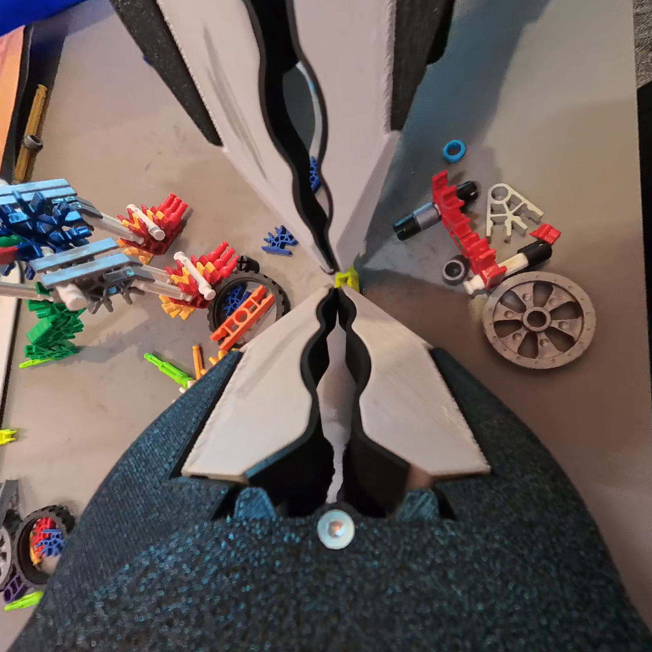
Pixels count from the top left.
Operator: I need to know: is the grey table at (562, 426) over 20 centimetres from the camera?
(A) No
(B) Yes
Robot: (A)
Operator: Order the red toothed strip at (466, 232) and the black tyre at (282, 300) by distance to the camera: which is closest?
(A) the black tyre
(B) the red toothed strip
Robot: (B)
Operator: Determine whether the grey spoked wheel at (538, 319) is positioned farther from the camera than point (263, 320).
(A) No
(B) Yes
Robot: (A)
